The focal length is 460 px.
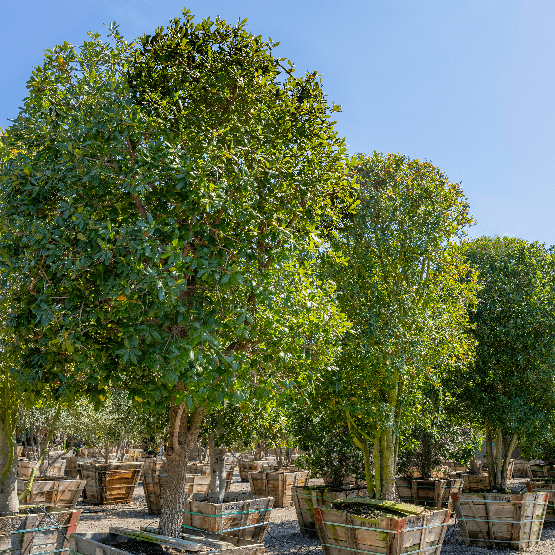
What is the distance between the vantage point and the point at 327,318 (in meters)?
7.00

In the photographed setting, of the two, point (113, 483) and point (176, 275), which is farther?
point (113, 483)

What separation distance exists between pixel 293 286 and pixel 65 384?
3.63m

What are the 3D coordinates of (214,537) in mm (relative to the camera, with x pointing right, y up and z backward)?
(-1272, -5226, -9227)

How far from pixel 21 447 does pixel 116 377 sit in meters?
44.9

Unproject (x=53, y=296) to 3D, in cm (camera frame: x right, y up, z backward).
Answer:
(-320, -27, -657)

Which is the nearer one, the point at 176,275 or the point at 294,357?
the point at 176,275

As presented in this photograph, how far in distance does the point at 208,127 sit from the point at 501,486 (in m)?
15.3

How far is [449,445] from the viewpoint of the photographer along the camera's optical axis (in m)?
15.7

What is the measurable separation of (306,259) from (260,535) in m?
9.03

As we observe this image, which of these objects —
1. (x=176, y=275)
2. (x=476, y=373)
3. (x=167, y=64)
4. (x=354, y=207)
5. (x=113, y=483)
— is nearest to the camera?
(x=176, y=275)

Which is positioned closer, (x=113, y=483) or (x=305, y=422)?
(x=305, y=422)

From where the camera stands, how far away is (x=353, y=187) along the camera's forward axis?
7961mm

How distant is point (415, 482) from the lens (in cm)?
1698

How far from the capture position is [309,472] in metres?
23.9

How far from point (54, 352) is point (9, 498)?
18.4ft

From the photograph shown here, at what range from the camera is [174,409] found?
865cm

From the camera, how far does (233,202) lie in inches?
264

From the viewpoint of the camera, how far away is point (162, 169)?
6.52 metres

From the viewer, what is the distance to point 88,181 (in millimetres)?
6316

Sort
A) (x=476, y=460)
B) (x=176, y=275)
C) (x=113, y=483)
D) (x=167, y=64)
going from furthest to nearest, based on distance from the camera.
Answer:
(x=476, y=460) → (x=113, y=483) → (x=167, y=64) → (x=176, y=275)

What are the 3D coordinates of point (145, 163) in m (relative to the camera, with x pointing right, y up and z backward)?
(-1.84, 1.58, -6.38)

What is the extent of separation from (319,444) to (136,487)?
17575 millimetres
